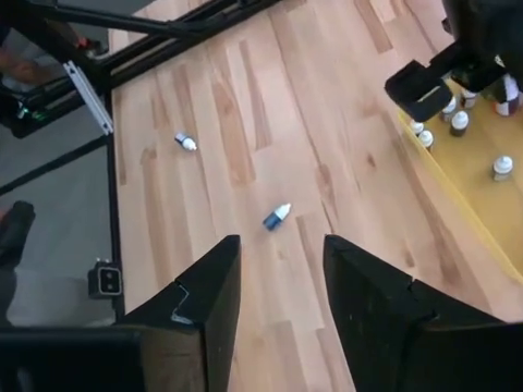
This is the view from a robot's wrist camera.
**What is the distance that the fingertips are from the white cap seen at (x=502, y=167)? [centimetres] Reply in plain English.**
About 40.4 cm straight-line.

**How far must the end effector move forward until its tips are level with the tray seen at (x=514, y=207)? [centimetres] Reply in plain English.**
I'd say 29.1 cm.

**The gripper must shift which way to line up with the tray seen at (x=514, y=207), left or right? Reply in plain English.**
Right for the tray seen at (x=514, y=207).

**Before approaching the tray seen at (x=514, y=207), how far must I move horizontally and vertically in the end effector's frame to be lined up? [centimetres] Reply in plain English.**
You'd move 29.9 cm right and 10.7 cm down.

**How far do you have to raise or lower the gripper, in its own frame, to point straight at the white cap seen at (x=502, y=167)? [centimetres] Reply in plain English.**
It's 5.8 cm down in the gripper's frame.

